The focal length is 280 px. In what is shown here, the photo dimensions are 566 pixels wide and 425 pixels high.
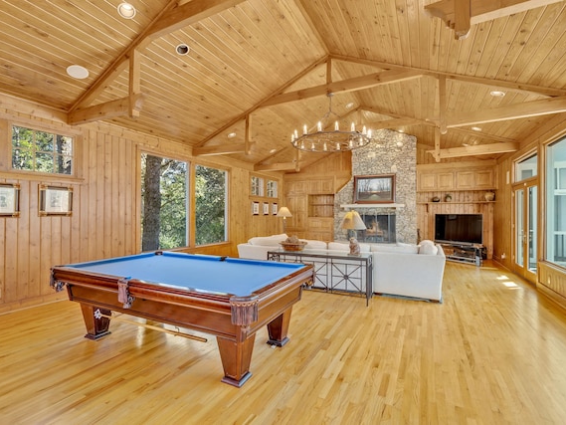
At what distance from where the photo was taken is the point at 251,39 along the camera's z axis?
170 inches

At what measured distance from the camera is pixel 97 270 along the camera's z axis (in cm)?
288

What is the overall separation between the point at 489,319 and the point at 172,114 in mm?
6188

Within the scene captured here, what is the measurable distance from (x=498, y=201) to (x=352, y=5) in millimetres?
7002

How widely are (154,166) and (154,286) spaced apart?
4.94 m

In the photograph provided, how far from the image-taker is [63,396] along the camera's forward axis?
2153 millimetres

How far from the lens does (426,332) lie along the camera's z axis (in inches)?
126

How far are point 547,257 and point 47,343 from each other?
739cm

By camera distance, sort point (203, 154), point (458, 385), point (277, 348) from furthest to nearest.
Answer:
point (203, 154), point (277, 348), point (458, 385)

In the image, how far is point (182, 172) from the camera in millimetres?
6904

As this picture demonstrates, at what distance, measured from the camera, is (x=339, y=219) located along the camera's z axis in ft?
32.1

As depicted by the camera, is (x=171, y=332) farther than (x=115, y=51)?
No

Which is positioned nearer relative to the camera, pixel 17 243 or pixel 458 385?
pixel 458 385

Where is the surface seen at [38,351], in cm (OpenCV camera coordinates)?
(-242, 138, 285)

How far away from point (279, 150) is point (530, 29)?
671 centimetres

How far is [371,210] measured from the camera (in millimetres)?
9275

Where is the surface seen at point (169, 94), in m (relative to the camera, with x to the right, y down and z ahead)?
(-1.99, -2.09, 5.00)

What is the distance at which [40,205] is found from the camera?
427 cm

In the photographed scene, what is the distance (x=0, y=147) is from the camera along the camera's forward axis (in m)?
3.92

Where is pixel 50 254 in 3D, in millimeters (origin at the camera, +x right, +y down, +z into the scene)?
(-3562, 643, 4419)

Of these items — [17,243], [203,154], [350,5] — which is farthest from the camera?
[203,154]

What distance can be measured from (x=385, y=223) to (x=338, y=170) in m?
2.55

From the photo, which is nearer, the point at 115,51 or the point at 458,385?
the point at 458,385
